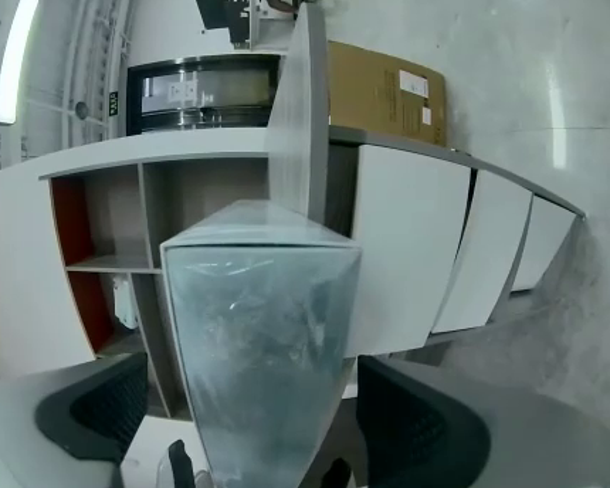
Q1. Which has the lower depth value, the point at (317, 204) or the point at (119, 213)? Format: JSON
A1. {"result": "point at (317, 204)"}

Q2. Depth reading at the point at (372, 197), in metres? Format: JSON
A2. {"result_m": 0.165}

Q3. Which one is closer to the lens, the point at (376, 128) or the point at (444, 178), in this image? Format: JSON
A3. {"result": "point at (444, 178)"}

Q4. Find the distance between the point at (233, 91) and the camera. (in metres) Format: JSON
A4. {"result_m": 2.571}

